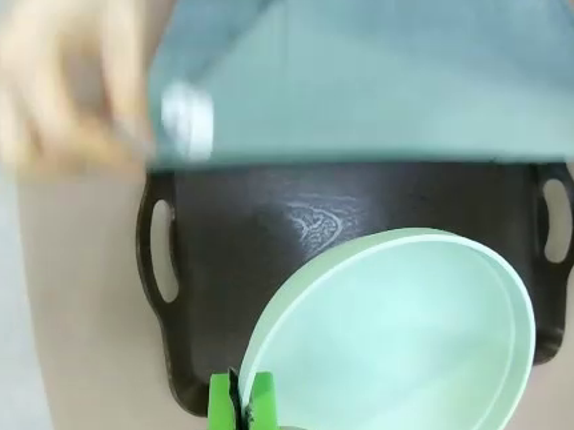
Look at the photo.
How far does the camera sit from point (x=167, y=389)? About 405 millimetres.
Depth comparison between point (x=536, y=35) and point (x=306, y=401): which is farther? Point (x=536, y=35).
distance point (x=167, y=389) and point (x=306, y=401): About 277 millimetres.
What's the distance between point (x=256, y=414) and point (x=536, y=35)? About 483 millimetres.
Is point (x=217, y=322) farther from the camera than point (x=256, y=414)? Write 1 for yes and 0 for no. 1
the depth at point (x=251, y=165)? About 410 millimetres.
